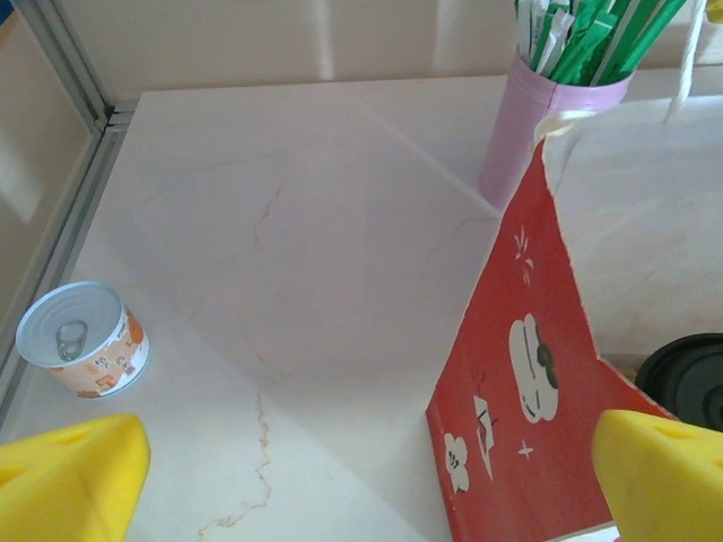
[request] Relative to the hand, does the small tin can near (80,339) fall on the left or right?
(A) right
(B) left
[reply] (B) left
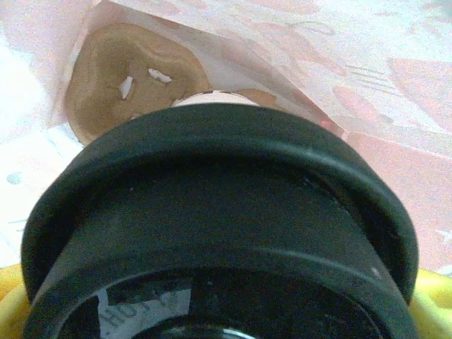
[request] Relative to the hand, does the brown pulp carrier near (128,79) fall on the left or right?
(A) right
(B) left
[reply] (B) left
